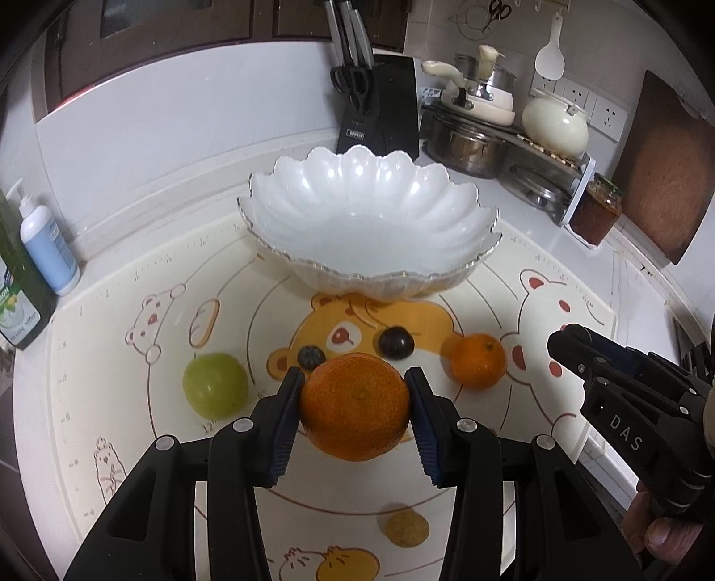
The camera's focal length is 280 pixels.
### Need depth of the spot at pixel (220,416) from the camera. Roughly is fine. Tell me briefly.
157 mm.

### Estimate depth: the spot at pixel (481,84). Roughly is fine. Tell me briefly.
I'd say 382 mm.

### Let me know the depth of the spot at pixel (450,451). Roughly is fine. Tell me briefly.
It's 67 mm away.

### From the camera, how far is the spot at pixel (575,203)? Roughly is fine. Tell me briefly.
Roughly 377 mm from the viewpoint.

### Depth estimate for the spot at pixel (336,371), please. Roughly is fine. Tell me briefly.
About 101 mm from the camera.

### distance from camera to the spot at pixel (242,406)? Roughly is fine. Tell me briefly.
It's roughly 171 mm from the lens.

